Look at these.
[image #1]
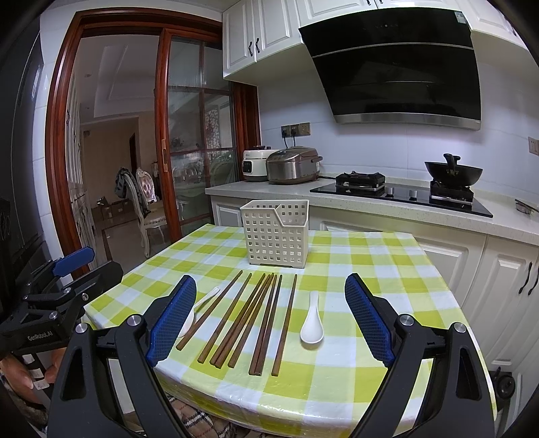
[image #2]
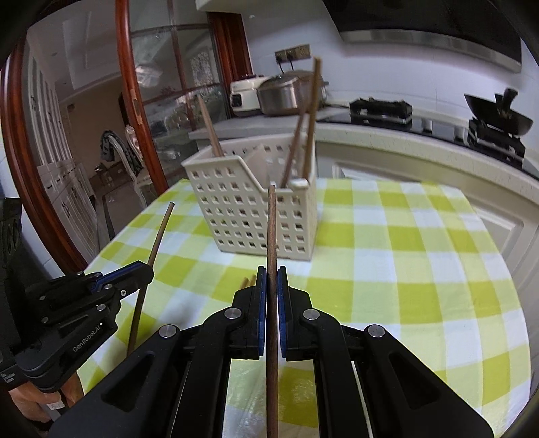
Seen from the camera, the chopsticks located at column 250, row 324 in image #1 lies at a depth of three hundred eighteen millimetres.
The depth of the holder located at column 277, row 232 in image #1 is four hundred sixty-eight millimetres.
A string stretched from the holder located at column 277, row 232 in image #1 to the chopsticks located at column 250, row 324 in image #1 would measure two hundred sixteen millimetres.
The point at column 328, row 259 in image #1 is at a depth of five hundred fourteen millimetres.
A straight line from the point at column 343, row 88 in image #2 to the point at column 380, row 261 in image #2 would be one thousand thirty-seven millimetres long.
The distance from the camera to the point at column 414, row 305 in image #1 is two hundred ninety-nine millimetres.
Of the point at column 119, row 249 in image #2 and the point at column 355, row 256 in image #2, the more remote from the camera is the point at column 119, row 249 in image #2.
